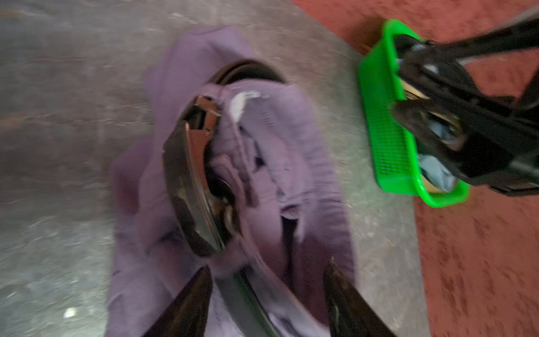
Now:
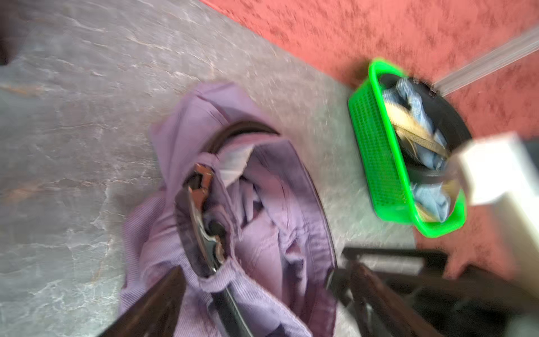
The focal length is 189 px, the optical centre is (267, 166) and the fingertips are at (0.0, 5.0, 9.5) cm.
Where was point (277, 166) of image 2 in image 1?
[282, 123]
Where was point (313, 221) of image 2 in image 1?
[325, 184]
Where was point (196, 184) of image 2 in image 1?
[197, 124]
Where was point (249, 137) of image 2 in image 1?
[254, 82]
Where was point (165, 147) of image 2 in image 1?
[161, 90]
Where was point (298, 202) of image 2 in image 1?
[306, 164]
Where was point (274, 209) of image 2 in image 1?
[276, 169]
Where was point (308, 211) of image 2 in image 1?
[319, 174]
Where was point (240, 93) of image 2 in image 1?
[242, 38]
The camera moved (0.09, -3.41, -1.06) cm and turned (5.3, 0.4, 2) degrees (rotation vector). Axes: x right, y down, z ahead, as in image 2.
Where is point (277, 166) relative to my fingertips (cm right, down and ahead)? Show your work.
Match in image 1: (282, 123)
Lens distortion: small, but non-square pixels can throw off triangulation
Depth by eye ≈ 29.1 cm
Right of the camera = (x − centre x) × depth / focal length = (277 − 267) × 29.1 / 189 = 1.5 cm
Down from the camera = (y − centre y) × depth / focal length = (166 − 166) × 29.1 / 189 = 0.0 cm
From the fingertips = (right, down, depth) − fingertips = (1.5, 0.0, 29.1) − (0.0, 5.0, 9.5) = (1.5, -5.0, 19.6) cm
If I closed now, would that point be between the fingertips? no
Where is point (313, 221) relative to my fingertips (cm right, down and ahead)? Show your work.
Match in image 1: (325, 184)
Lens distortion: small, but non-square pixels can throw off triangulation
Depth by eye ≈ 30.8 cm
Right of the camera ≈ 7.4 cm
Down from the camera ≈ 8.3 cm
From the fingertips = (right, down, depth) − fingertips = (7.4, 8.3, 30.8) − (0.0, 5.0, 9.5) = (7.4, 3.3, 21.3) cm
If I closed now, would that point be between the fingertips? no
